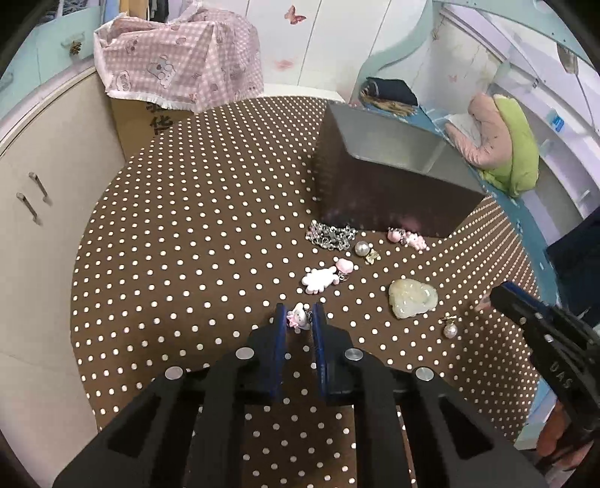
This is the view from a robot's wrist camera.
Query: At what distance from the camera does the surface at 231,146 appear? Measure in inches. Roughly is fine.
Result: I'd say 9 inches.
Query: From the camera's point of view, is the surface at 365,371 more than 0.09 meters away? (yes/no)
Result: No
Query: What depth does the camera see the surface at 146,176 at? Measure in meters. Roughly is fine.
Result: Looks like 0.18 meters.
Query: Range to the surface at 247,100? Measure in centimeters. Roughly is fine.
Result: Around 30 centimeters.
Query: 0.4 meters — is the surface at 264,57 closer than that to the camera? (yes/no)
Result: No
